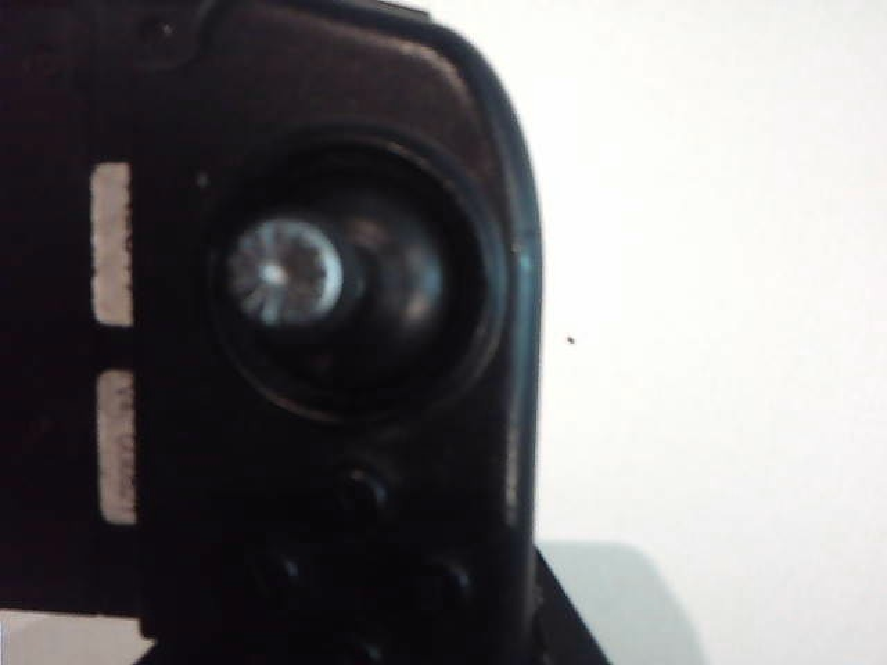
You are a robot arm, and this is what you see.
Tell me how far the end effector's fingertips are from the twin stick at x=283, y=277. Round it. 5 cm
